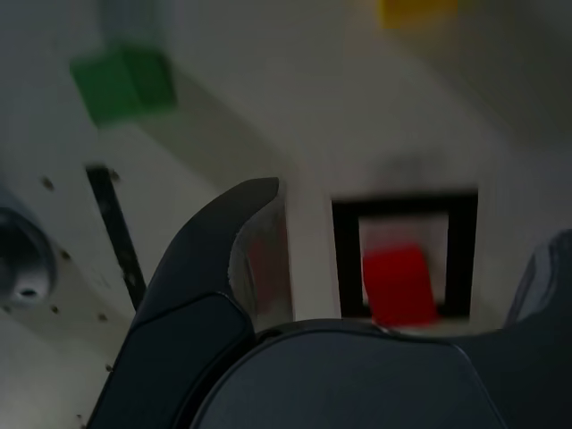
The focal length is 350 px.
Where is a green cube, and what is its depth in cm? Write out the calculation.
Pixel: (123, 82)
Endpoints: (81, 93), (169, 71)
Span in pixels = sqrt((169 - 81)**2 + (93 - 71)**2) = 91 px
Actual span ~ 5.8 cm
Depth = focal length * actual span / span in pixels = 350 * 5.8 / 91 = 22.3 cm
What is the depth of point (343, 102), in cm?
22.6
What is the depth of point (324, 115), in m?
0.23
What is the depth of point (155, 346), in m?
0.07
